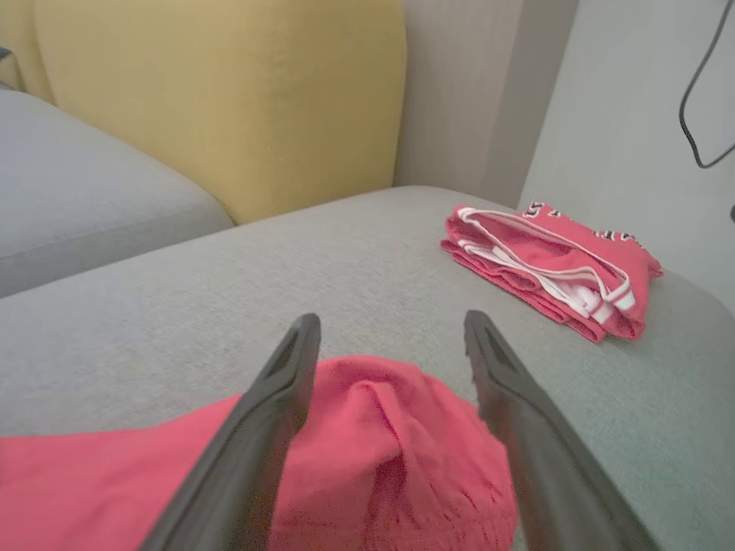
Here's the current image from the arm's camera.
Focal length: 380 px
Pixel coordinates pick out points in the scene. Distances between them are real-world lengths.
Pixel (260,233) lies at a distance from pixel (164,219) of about 20cm.
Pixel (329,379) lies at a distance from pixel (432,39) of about 68cm.
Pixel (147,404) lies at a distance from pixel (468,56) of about 67cm.
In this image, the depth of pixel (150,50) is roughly 66cm.
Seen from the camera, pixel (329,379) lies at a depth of 14cm.
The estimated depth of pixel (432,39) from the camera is 64cm.
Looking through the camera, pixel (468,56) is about 62cm away.
